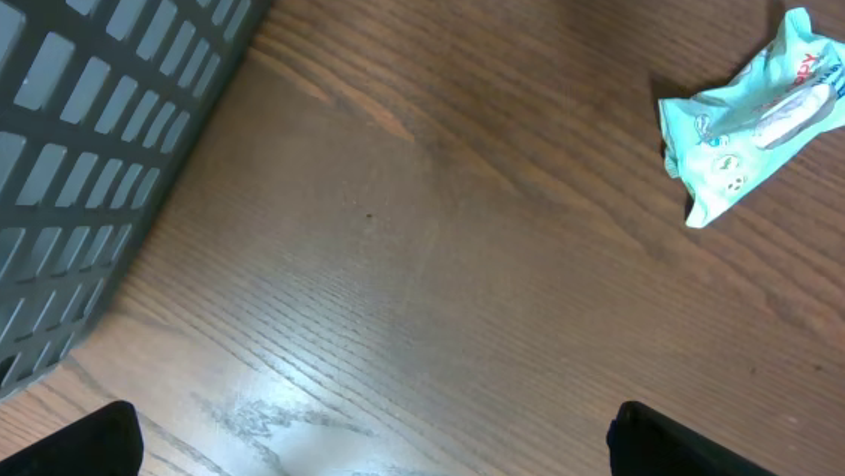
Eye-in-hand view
Estimate how far the teal packet near (736, 130) sits to the left or right of the gripper tips. Measure in millimetres. -> 203 millimeters to the right
Estimate depth: the teal packet near (736, 130). Measure in millimetres. -> roughly 265 millimeters
My hand camera: how far up or down to the teal packet near (736, 130) from my aim in millimetres? -> 19 millimeters up
